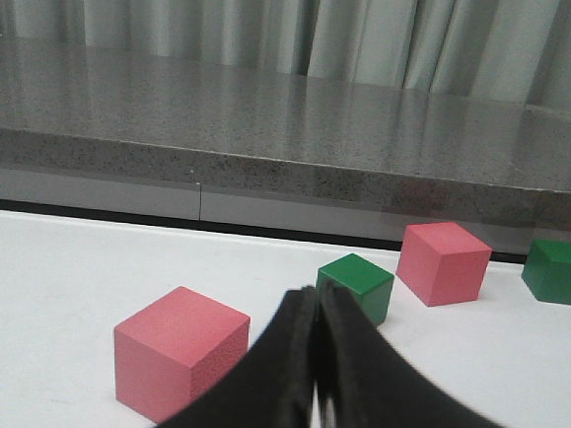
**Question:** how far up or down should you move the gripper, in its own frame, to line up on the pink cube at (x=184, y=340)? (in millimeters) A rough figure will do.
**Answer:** 108 millimeters down

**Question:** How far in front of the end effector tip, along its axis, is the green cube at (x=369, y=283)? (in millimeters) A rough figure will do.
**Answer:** 259 millimeters

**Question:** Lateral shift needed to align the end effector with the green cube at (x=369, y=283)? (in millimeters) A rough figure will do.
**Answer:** 48 millimeters to the right

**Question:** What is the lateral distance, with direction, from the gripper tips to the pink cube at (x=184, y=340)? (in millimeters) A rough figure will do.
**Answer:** 78 millimeters to the left

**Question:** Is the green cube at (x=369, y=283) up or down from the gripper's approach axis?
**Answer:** down

